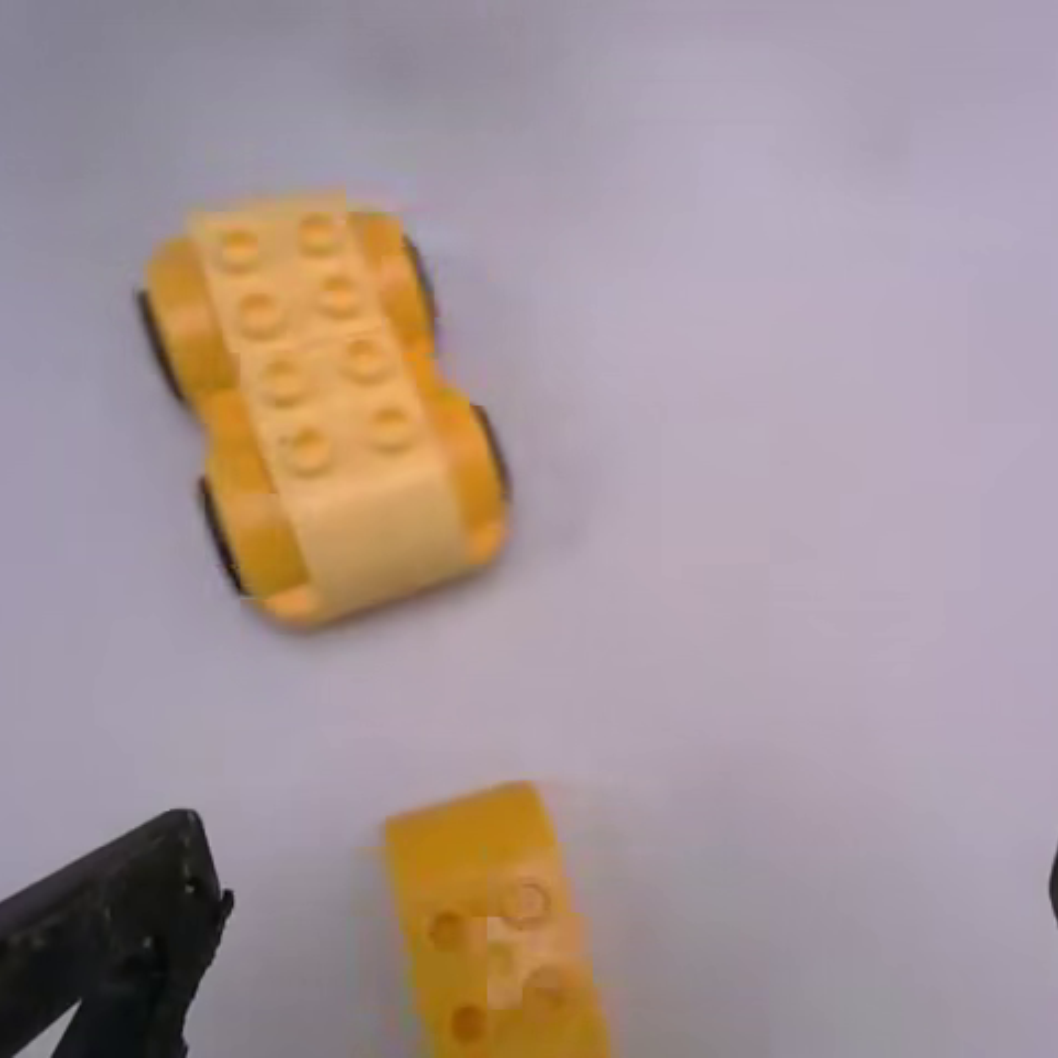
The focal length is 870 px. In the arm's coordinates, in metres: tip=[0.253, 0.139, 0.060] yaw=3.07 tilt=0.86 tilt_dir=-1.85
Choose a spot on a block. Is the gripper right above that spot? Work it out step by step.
Block: at (492, 926)
Where the gripper would land: (548, 870)
Gap right in the image ≈ -0.010 m
Gap up in the image ≈ -0.010 m
Image right, in the arm's axes = (cos(yaw), sin(yaw)) = (cos(3.07), sin(3.07)) = (-0.997, 0.072)
Image up, in the arm's axes = (-sin(yaw), cos(yaw)) = (-0.072, -0.997)
Move = gap right * image right + gap up * image up = -0.010 * (-0.997, 0.072) + (-0.010) * (-0.072, -0.997) = (0.011, 0.009) m
Target = tip + move = (0.253, 0.139) + (0.011, 0.009) = (0.264, 0.148) m
Length of the move = sqrt(0.011^2 + 0.009^2) = 0.014 m
Lined up (within 0.02 m)? 0.014 < 0.02, so yes
